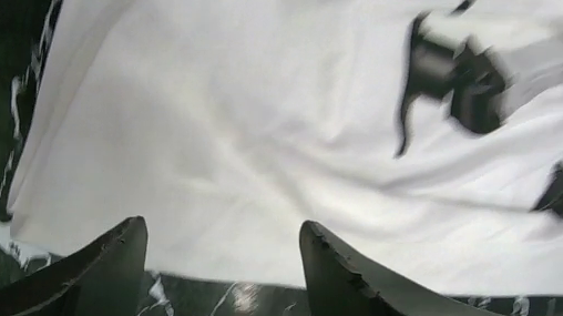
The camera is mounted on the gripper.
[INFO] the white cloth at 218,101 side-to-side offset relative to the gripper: 4 mm left
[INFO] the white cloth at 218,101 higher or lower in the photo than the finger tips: higher
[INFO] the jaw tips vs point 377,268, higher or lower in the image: higher
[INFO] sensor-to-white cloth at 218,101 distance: 216 mm
